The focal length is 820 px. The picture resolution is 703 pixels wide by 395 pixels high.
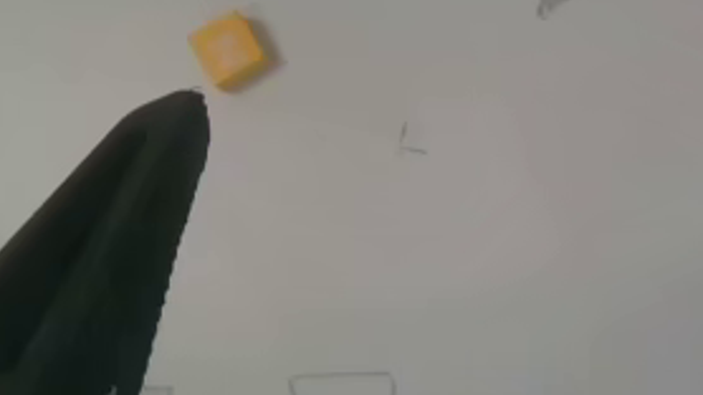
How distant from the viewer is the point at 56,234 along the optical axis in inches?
3.98

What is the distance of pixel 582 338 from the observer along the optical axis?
380 millimetres

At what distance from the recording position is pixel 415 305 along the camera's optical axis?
0.40 m

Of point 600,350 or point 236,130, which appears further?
point 236,130

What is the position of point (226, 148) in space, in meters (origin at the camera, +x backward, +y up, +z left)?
(-0.423, 0.025, 0.061)

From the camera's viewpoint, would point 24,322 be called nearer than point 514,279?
Yes

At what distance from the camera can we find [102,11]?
1.449ft

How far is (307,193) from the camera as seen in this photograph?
1.351 ft

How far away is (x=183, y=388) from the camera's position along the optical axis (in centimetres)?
41.4

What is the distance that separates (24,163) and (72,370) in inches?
14.95

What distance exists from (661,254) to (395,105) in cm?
14.7

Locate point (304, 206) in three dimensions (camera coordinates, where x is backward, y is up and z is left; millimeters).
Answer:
(-411, -4, 22)

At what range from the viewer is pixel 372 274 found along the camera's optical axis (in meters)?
0.40

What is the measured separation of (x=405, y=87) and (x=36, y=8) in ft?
0.66

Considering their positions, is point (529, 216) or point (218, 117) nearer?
point (529, 216)

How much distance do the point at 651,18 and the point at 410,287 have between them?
176 millimetres

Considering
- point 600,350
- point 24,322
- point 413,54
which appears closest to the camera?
point 24,322

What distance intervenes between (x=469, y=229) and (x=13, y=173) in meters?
0.23

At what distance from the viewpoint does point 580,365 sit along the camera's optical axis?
37.9cm

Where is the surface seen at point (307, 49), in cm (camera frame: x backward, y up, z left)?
(-41.9, 7.5, 2.1)

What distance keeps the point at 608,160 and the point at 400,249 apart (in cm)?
10.9

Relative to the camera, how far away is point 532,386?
0.38 metres

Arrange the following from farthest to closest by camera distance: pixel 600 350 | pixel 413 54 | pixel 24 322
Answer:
pixel 413 54 > pixel 600 350 > pixel 24 322
